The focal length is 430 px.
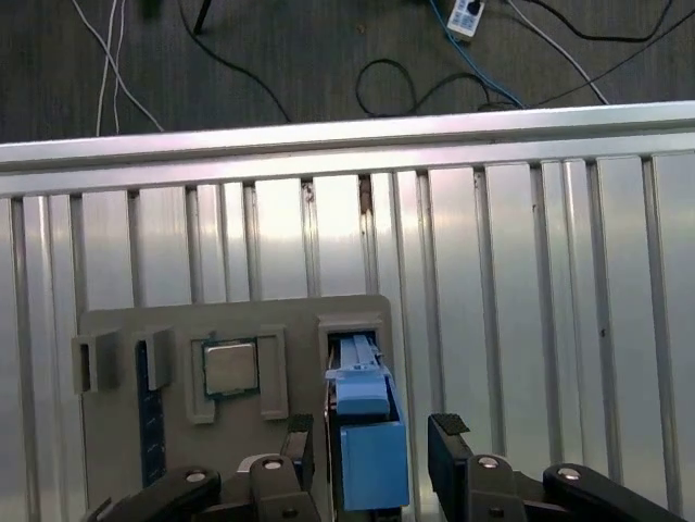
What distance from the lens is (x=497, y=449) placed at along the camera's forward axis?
0.970 ft

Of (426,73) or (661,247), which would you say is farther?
(426,73)

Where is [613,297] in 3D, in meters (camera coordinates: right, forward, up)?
(0.188, 0.299, -0.022)

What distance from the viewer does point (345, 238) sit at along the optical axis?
297mm

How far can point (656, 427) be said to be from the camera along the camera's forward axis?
296 mm

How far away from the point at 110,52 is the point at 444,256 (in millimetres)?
1235

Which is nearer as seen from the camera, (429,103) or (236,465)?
(236,465)

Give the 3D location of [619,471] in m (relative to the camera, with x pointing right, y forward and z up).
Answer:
(0.189, 0.294, -0.141)

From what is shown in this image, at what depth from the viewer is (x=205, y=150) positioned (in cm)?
29.6

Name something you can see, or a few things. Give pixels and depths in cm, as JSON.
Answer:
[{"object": "grey tray", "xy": [121, 327], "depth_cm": 28.4}, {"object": "disk", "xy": [358, 381], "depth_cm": 14.3}, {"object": "slatted tabletop", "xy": [521, 283], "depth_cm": 29.9}]

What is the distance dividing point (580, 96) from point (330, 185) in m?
1.154

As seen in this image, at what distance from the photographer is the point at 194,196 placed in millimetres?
302

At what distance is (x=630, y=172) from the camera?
0.301 metres

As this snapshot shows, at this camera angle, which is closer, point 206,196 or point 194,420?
point 194,420

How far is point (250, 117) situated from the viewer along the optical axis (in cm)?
114.5

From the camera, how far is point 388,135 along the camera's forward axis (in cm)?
29.7

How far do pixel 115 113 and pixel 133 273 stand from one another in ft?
3.455

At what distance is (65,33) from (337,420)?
4.669 feet
